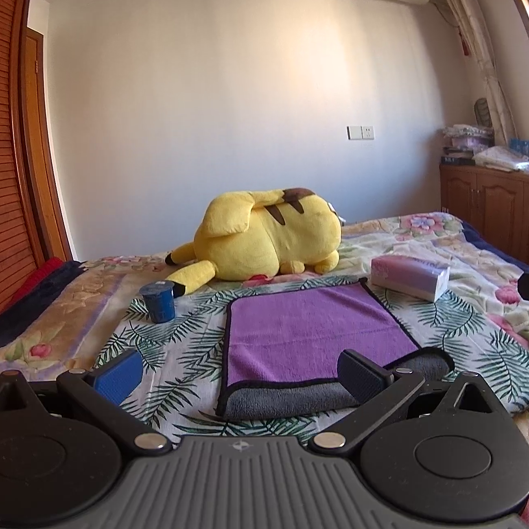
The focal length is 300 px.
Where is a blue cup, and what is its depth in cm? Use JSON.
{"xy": [158, 292], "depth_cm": 51.9}
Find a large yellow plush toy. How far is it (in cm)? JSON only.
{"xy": [249, 234], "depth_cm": 69.8}
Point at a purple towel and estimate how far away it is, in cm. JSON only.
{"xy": [285, 340], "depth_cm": 43.3}
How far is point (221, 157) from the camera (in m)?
1.564
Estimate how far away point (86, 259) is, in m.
1.762
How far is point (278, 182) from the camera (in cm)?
161.8
